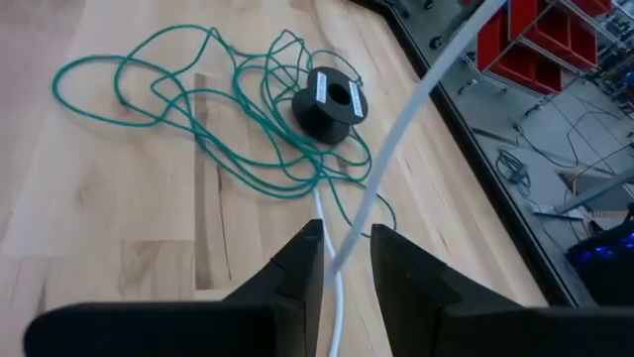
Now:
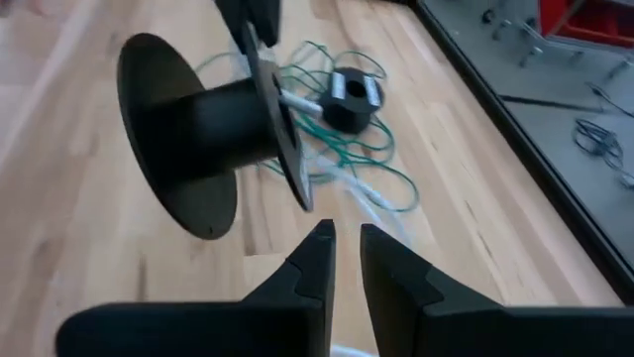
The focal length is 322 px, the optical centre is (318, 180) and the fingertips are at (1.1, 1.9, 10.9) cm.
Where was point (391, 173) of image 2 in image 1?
[368, 193]
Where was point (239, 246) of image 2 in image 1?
[189, 273]
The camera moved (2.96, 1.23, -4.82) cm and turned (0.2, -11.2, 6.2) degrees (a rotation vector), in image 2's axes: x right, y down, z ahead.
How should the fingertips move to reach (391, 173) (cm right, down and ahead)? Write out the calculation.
In image 1: (368, 193)
Lens distortion: small
With the camera's turn undone = (368, 193) rotated by (-0.2, 11.2, -6.2) degrees = (437, 186)
Parallax in x = 437 - 391 = 46 px
Pixels from centre = 437 - 318 = 119 px
Depth = (focal length · move right - pixels from centre · move ahead) / parallax = (322 · 2.96 - 119 · (-4.82)) / 46 = (953.12 - (-573.58)) / 46 = 1526.7 / 46 = 33.2 cm
Right of the camera = (x - centre x) · depth / focal length = (391 - 318) · 33.2 / 322 = 7.5 cm
Down from the camera = (y - centre y) · depth / focal length = (173 - 180) · 33.2 / 322 = -0.7 cm
Offset = (right, down, depth) - fingertips = (7.5, -0.7, 33.2) - (1.1, 1.9, 10.9) = (6.4, -2.6, 22.3) cm
Between the fingers? no
